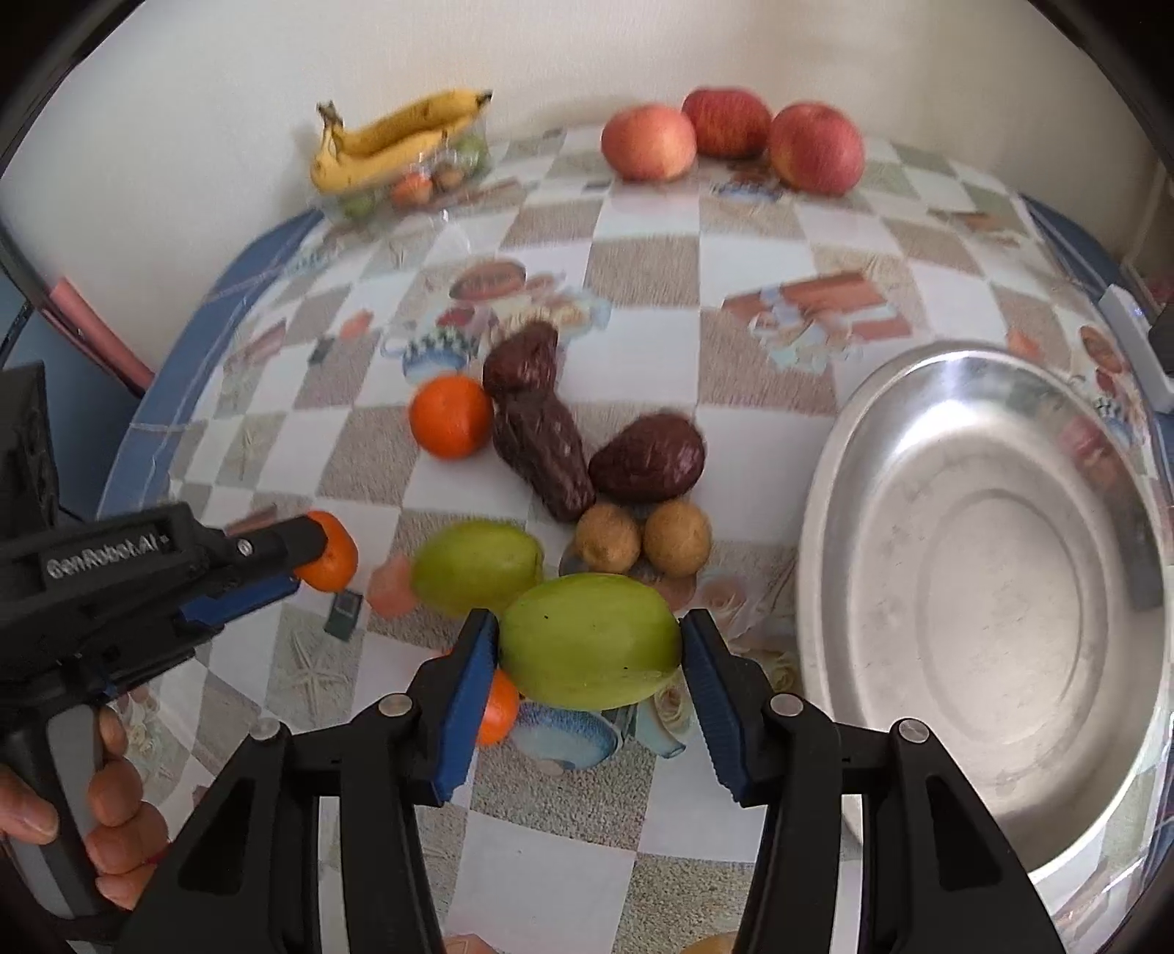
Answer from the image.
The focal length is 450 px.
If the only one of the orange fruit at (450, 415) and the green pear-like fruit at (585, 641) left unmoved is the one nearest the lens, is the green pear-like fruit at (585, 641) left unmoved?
yes
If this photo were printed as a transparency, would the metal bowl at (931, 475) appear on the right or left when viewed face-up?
right
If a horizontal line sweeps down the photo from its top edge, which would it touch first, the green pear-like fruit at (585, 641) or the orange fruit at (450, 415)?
the orange fruit
